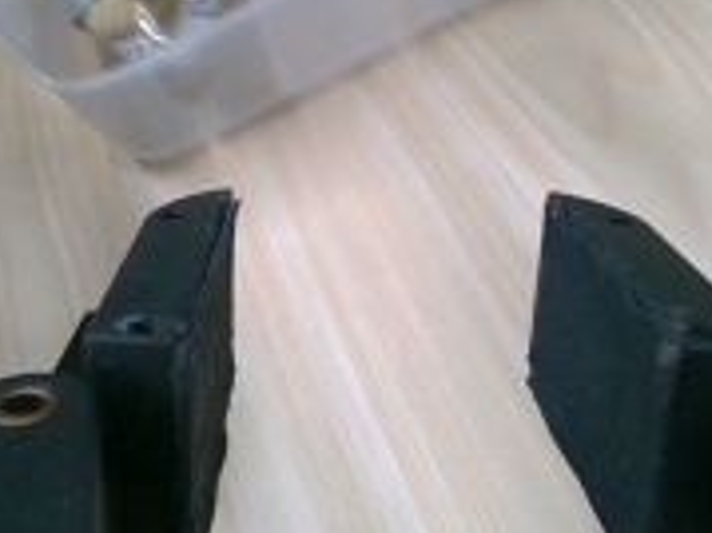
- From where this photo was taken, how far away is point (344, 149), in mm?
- It's roughly 258mm from the lens.
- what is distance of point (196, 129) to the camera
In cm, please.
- Looks like 26cm.
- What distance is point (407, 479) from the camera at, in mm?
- About 209mm.
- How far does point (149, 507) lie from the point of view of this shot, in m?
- The camera is 0.07m from point (149, 507).
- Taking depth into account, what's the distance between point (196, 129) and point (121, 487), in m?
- Around 0.20m.
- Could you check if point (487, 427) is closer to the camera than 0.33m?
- Yes.
